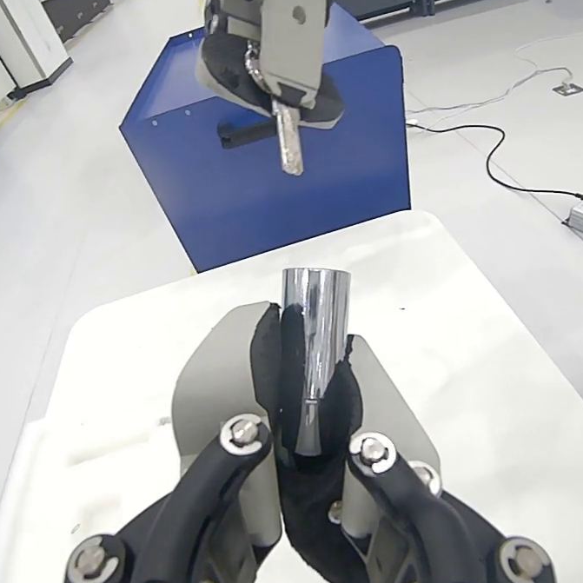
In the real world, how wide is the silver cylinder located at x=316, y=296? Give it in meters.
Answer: 0.015 m
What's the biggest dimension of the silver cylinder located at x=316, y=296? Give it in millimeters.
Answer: That's around 52 mm.
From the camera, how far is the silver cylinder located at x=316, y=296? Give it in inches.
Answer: Around 4.6 in.
